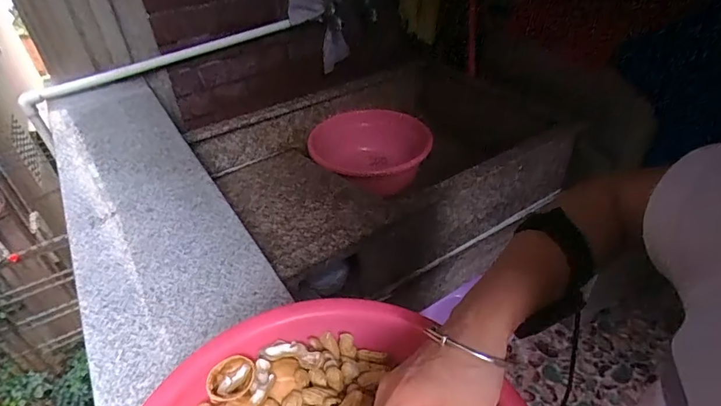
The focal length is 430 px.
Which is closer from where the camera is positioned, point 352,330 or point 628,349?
point 352,330

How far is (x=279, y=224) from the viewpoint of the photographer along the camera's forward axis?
0.886m

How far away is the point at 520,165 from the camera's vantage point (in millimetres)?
1025

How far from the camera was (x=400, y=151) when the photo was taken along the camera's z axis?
4.368 ft

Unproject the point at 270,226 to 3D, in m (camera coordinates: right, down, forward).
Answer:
(-0.187, 0.049, 0.884)

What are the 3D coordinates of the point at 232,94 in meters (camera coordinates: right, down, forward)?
(-0.334, -0.282, 1.106)

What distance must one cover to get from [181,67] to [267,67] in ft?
0.968

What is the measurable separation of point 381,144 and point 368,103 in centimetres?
15.9

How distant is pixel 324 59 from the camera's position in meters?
1.184

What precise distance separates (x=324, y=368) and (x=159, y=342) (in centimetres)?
19.3

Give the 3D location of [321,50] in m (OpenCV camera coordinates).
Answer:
(-0.106, -0.418, 1.168)

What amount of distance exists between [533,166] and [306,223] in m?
0.596

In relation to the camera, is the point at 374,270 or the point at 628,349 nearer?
the point at 374,270

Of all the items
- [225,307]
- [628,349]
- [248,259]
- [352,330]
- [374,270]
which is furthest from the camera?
[628,349]

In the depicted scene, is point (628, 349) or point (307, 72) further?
point (628, 349)

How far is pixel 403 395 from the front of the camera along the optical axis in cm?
24.3

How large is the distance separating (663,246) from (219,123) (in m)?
1.007

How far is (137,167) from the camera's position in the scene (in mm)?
662

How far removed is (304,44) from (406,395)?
42.12 inches

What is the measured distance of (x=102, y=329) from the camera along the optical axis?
43.4cm

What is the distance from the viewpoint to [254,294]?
1.514 feet

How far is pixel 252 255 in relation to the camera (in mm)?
508

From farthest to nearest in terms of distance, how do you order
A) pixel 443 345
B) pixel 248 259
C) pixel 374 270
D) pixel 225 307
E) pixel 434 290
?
pixel 434 290 → pixel 374 270 → pixel 248 259 → pixel 225 307 → pixel 443 345
